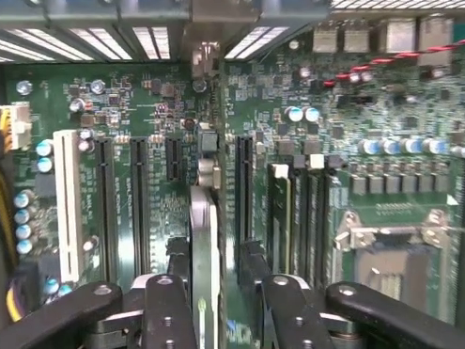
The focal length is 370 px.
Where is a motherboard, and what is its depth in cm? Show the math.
Pixel: (326, 157)
Edge pixels: (17, 212), (464, 181)
Apparent size = sqrt((464 - 17)**2 + (212 - 181)**2) = 448 px
Physical size ~ 27.4 cm
Depth = focal length * physical size / apparent size = 370 * 27.4 / 448 = 22.6 cm
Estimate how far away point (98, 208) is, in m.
0.221
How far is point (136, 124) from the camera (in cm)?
21.8
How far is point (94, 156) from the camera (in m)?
0.216
